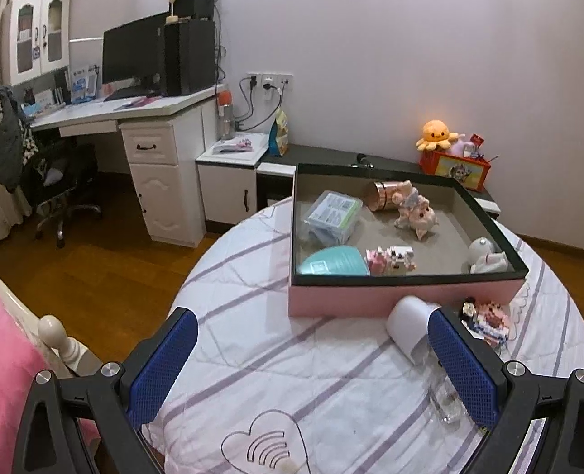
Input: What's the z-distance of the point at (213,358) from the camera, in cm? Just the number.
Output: 22.7
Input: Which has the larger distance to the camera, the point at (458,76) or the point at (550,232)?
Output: point at (550,232)
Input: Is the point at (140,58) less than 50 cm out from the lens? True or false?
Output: false
